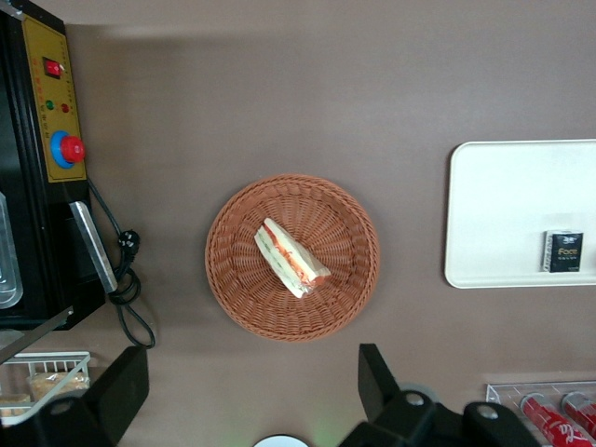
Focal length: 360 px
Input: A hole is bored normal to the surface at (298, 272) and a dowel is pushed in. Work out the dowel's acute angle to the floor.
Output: 50°
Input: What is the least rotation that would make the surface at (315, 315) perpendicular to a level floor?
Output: 48°
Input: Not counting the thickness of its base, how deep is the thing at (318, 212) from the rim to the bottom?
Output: 0.046 meters
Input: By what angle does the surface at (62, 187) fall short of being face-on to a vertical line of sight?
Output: 88°
